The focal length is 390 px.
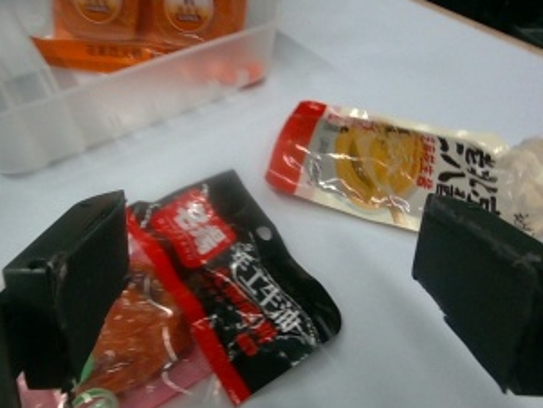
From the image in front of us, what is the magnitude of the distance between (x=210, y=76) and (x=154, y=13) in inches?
2.76

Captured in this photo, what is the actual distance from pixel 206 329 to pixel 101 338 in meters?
0.042

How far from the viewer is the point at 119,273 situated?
8.7cm

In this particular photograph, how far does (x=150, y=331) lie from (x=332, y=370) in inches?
3.12

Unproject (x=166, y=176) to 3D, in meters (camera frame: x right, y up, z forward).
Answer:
(-0.066, 0.018, 0.241)

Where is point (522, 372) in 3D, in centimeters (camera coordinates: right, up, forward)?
(4.4, -3.0, 7.4)

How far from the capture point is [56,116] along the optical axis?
216 mm

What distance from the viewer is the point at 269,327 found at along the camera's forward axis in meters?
0.170

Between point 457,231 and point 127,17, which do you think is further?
point 127,17

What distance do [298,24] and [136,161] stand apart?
8.88 inches

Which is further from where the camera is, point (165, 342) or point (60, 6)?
point (60, 6)

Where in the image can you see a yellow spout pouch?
(410, 172)

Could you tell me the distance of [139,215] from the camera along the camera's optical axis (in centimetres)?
20.2

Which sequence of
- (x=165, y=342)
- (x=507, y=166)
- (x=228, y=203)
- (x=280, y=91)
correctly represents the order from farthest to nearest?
(x=280, y=91)
(x=507, y=166)
(x=228, y=203)
(x=165, y=342)

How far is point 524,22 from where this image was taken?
5.576 ft

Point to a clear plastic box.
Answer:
(76, 91)

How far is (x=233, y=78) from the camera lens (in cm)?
28.7

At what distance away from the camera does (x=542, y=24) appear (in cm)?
171.1

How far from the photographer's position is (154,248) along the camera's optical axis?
18.5 centimetres
